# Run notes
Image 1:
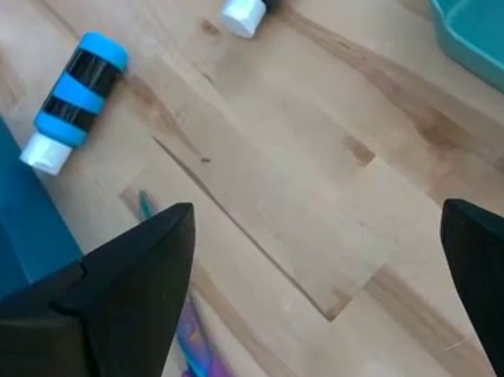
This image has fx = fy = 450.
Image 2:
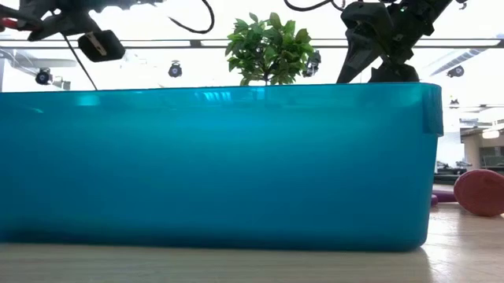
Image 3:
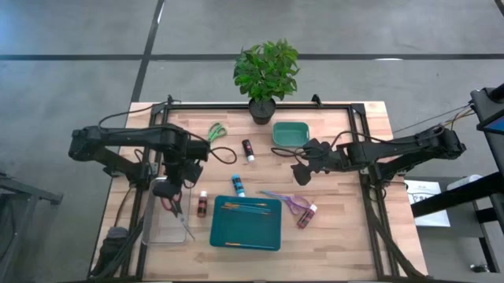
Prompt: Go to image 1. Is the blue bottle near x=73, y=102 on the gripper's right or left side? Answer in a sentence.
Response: I'm going with left.

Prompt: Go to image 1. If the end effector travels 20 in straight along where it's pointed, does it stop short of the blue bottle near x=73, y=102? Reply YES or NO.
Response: NO

